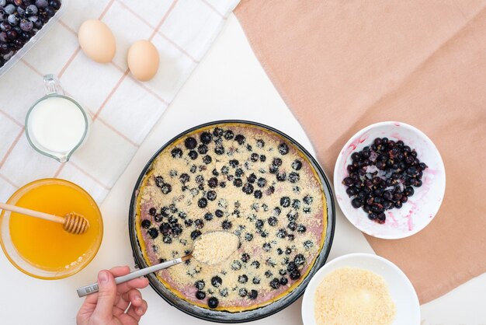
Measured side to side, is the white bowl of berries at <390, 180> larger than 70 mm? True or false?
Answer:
True.
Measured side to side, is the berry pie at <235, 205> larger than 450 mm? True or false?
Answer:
False.
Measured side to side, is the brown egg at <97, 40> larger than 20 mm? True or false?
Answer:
True.
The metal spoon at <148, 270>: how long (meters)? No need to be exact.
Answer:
About 0.20 m.
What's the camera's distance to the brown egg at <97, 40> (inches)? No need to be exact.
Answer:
About 35 in.
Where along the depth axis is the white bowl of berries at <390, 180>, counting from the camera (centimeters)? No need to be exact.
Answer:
About 94 cm.
